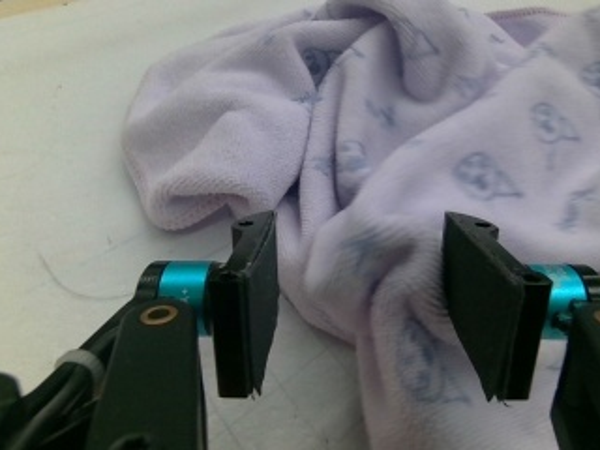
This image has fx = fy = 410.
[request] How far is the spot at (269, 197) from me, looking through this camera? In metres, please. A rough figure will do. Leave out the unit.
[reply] 0.13
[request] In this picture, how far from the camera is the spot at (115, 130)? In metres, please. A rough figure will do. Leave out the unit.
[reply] 0.20
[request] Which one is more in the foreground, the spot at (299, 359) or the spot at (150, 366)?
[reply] spot at (150, 366)
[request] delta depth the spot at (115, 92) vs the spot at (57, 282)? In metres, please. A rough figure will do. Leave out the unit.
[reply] 0.07
